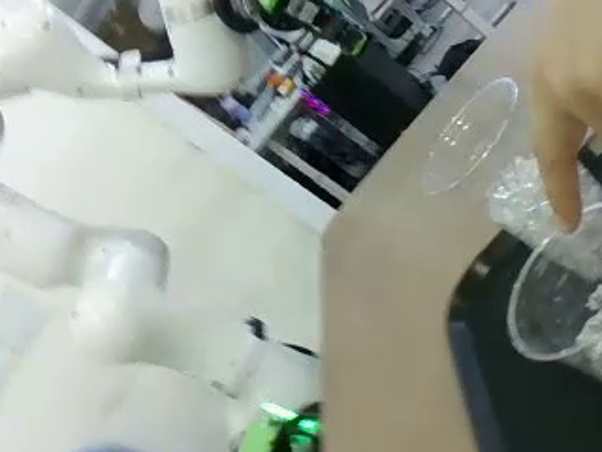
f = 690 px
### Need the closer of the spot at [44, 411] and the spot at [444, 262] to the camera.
spot at [444, 262]

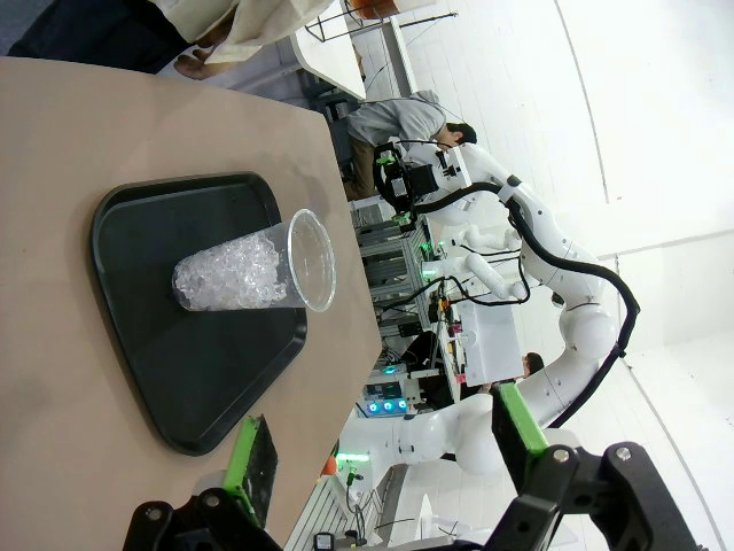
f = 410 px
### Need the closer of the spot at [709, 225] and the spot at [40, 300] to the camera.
spot at [40, 300]

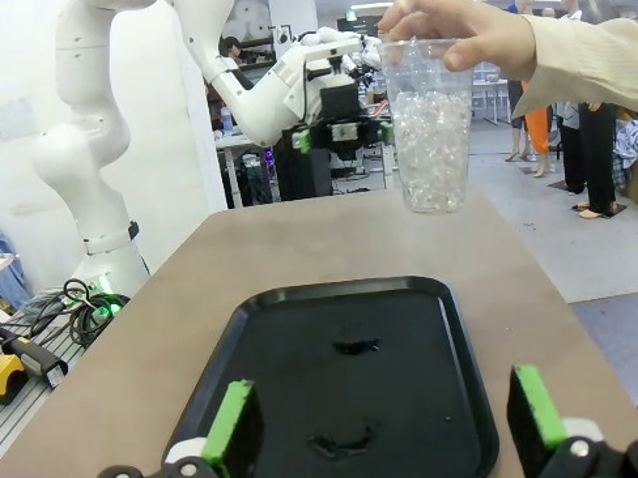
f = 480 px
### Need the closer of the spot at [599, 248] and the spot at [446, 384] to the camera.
spot at [446, 384]

